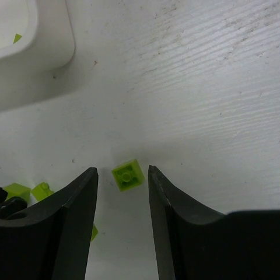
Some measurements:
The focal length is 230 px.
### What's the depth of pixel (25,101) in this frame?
About 17.0 cm.

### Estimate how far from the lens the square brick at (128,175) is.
I'd say 15.2 cm.

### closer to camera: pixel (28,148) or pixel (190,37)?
Pretty sure it's pixel (190,37).

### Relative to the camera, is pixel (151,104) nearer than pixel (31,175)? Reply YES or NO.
YES

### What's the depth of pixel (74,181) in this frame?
I'd say 11.4 cm.

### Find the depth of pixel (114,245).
About 17.3 cm from the camera.

